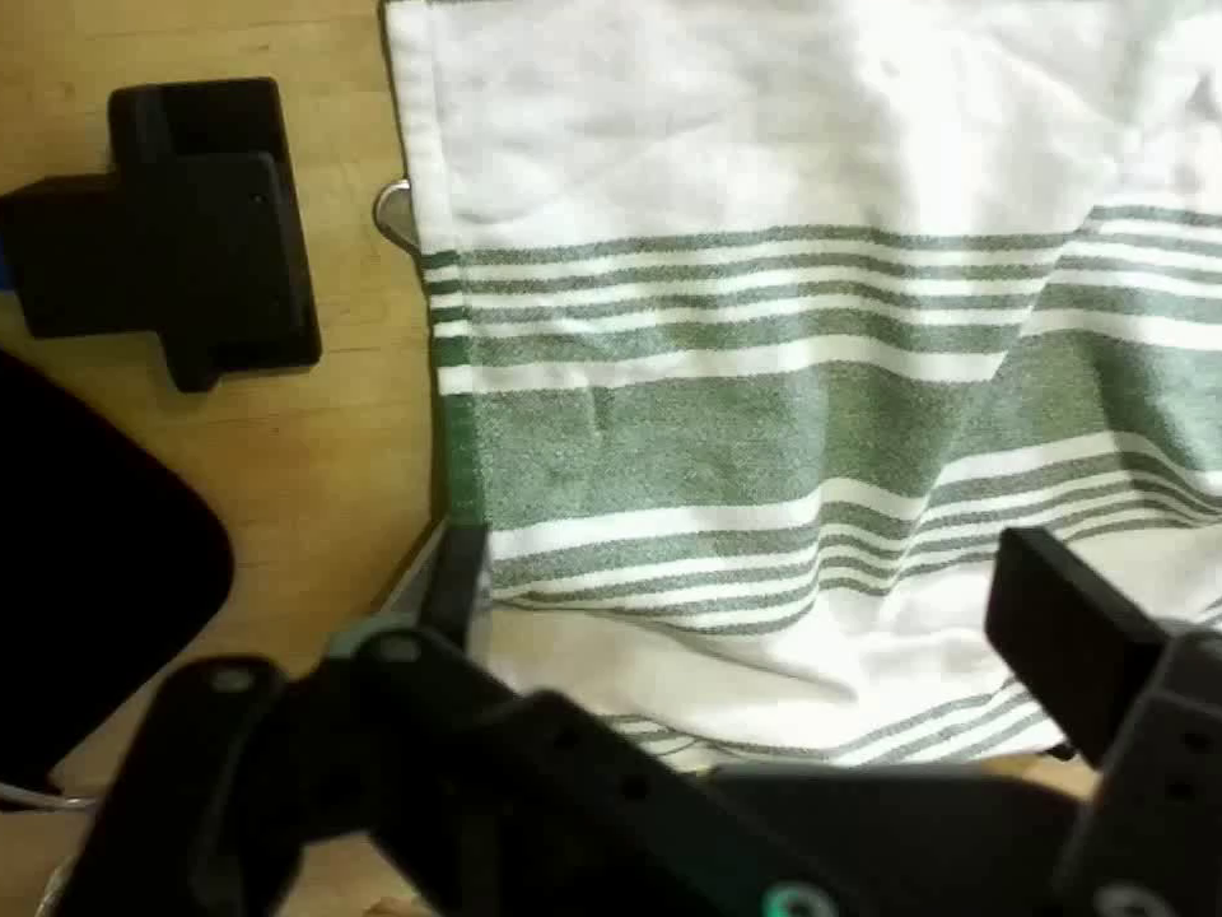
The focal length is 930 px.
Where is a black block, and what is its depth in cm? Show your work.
Location: (215, 255)
Edges: (123, 88), (177, 387)
Apparent span = sqrt((177 - 123)^2 + (387 - 88)^2) = 304 px
True span: about 9.4 cm
Depth = focal length * true span / apparent span = 930 * 9.4 / 304 = 28.8 cm
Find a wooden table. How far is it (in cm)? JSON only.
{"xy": [337, 471], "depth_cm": 38.3}
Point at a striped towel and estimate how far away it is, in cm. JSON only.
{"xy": [695, 420], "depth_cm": 38.8}
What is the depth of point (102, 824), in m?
0.086
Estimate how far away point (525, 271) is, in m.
0.357
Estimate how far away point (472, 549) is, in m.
0.147
